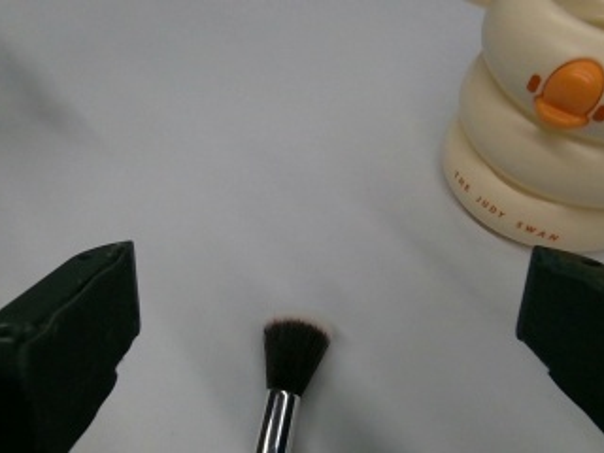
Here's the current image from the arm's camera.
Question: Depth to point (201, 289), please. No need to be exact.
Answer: Its depth is about 8 inches.

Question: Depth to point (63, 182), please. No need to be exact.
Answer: Its depth is about 9 inches.

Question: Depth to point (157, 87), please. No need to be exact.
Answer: Its depth is about 11 inches.

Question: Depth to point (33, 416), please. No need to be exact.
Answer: Its depth is about 2 inches.

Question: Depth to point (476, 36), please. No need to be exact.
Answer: Its depth is about 12 inches.

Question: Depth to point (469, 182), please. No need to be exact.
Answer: Its depth is about 8 inches.

